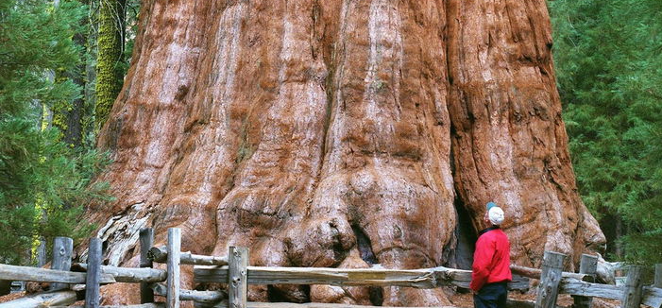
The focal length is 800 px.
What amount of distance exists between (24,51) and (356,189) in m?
5.44

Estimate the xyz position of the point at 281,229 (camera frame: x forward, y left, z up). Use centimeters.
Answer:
(1132, 70, -107)

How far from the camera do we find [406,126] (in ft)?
40.3

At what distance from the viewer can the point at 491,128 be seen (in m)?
13.4

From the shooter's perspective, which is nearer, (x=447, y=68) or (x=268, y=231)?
(x=268, y=231)

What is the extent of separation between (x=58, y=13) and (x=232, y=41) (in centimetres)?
281

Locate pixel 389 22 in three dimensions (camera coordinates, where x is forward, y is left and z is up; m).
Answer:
(12.85, -0.95, 2.13)

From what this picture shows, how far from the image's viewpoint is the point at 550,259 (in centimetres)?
956

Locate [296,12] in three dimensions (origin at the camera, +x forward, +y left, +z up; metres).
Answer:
(13.25, 0.58, 2.35)

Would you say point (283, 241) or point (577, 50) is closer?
point (283, 241)

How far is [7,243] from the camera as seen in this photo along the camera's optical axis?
12513 mm

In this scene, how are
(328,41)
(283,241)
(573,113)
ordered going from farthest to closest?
(573,113), (328,41), (283,241)

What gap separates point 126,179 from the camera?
14.0 m

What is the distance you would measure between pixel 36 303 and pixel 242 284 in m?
2.73

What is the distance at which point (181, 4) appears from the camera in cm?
1483

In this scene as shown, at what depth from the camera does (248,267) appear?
9.91 m

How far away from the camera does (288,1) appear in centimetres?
1335

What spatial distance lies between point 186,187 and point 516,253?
5.27m

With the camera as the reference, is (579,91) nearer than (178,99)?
No

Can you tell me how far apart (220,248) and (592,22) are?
2166 centimetres

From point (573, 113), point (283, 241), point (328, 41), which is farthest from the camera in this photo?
point (573, 113)

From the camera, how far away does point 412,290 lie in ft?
35.8

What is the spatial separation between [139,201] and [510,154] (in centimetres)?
629
